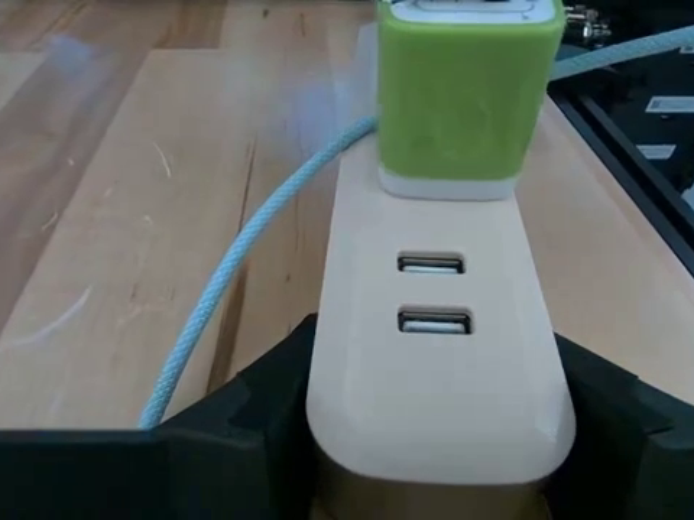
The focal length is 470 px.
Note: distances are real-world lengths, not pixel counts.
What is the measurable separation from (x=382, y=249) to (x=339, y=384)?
34 millimetres

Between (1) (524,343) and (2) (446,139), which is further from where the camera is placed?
(2) (446,139)

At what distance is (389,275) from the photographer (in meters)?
0.093

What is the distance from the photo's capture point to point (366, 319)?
0.084 m

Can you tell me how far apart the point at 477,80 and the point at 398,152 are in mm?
22

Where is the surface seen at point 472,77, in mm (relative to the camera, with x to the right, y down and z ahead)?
(25, -36, 92)

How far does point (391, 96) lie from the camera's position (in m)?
0.097

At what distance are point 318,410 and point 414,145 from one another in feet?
0.198

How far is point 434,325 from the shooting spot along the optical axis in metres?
0.086

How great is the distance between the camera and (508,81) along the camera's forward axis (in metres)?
0.092

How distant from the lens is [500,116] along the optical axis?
0.315 ft

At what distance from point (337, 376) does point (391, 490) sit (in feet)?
0.061

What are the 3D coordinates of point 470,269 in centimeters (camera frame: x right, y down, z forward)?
(2.5, 0.2, 9.2)

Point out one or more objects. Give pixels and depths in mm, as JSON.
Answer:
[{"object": "cream USB strip", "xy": [437, 347], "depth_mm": 80}, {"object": "green block", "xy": [467, 88], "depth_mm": 93}]

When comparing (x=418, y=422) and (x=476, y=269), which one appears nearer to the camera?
(x=418, y=422)

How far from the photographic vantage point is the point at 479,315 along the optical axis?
0.084 m

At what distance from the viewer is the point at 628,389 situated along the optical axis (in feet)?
0.233
